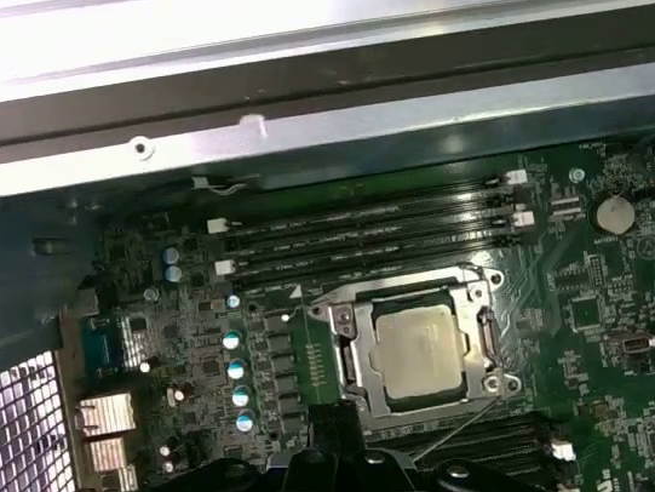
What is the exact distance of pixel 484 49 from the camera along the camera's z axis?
0.102m

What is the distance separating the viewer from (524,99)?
10.3 cm

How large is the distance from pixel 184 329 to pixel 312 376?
0.232ft

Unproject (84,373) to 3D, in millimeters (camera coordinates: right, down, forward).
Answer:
(-116, 61, 224)

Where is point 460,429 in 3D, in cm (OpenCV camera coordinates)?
(6.9, 9.5, 25.4)

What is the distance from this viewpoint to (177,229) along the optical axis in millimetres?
244

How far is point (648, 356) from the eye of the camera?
25.8cm

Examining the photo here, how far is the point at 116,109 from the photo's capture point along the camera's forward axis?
0.101 meters

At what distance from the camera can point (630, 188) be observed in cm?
26.1

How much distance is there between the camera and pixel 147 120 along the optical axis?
0.102 m

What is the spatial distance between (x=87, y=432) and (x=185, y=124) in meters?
0.176

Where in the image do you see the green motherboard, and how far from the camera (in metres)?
[610, 354], 0.260 metres

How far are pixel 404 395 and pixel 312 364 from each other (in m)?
0.049

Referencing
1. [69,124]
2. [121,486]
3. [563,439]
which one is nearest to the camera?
[69,124]

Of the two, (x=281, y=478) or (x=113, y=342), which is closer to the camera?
(x=281, y=478)

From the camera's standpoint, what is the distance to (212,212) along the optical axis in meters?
0.242

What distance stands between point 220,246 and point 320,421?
131mm
